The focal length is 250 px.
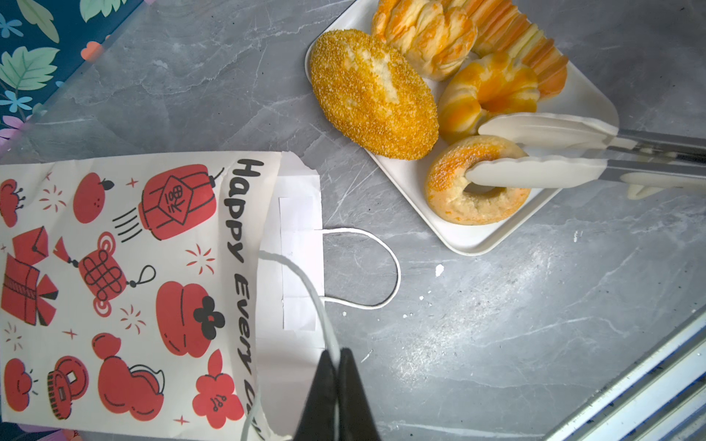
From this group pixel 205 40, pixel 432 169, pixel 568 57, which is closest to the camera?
pixel 432 169

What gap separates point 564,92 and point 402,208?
0.704ft

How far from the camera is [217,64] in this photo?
33.2cm

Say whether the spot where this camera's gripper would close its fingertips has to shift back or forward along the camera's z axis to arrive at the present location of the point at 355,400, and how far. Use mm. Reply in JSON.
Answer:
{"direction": "back", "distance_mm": 26}

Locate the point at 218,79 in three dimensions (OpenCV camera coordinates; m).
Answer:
(-0.161, -0.180, 0.331)

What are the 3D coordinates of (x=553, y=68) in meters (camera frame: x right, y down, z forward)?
(0.219, -0.147, 0.251)

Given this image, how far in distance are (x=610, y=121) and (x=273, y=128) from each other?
37.8cm

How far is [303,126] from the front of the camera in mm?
312

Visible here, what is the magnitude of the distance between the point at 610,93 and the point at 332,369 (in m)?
0.400

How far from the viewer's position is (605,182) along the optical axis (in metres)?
0.268

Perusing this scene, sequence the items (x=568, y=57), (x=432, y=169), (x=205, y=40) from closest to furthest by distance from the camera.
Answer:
(x=432, y=169), (x=568, y=57), (x=205, y=40)

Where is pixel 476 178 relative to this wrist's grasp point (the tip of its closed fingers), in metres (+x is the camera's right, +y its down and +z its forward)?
(0.126, -0.089, 0.130)

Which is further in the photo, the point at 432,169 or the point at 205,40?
the point at 205,40

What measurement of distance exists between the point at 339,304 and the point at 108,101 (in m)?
0.418

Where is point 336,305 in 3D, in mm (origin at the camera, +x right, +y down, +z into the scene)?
(-3, 92, 295)

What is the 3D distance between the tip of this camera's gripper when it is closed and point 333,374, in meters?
0.014

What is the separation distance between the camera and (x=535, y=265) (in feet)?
0.894

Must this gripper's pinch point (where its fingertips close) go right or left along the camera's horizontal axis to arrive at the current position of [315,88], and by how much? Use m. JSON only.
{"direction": "left", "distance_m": 0.025}

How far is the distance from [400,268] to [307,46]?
11.32 inches

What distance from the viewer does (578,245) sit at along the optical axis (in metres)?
0.268

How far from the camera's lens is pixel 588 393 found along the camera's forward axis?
26.0 centimetres

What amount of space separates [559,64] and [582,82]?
0.145ft

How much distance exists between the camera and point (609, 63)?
0.274 metres

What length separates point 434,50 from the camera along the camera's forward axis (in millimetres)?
258

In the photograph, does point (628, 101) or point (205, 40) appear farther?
point (205, 40)

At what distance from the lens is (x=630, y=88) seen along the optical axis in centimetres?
27.0
